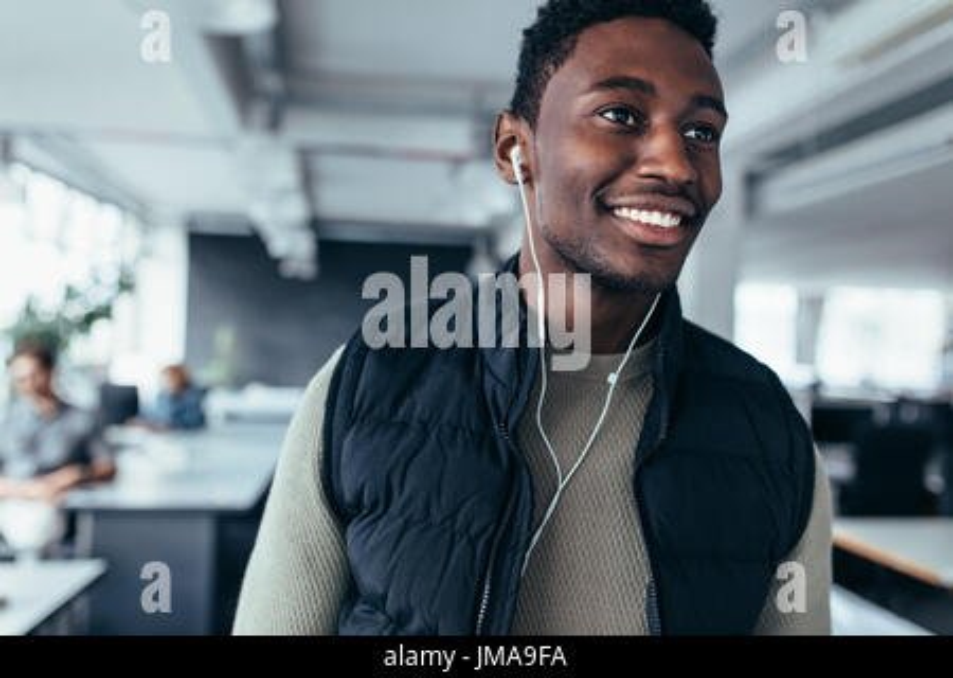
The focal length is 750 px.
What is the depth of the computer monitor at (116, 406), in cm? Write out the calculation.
Endpoints: (110, 382), (110, 425)
Real span ≈ 20.6 cm
Span in the image = 425 - 382 = 43 px
Depth = focal length * real span / span in the image = 750 * 20.6 / 43 = 359.3 cm
